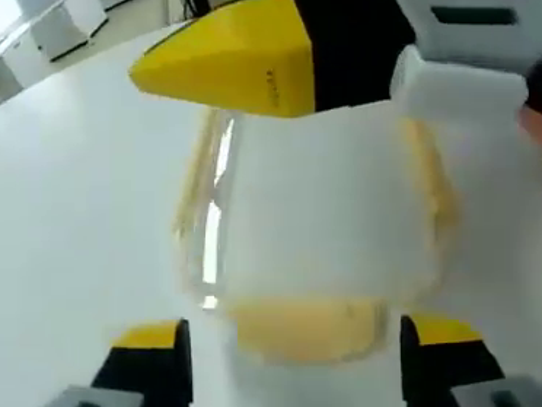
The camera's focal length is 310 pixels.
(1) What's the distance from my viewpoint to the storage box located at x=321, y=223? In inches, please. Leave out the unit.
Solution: 6.6
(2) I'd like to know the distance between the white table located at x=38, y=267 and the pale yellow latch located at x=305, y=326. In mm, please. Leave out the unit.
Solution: 216
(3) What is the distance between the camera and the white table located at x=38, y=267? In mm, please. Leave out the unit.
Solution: 197
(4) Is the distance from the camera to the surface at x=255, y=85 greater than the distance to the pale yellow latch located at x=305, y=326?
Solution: no
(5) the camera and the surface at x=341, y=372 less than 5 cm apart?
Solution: no
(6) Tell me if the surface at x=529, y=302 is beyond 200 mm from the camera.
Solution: no
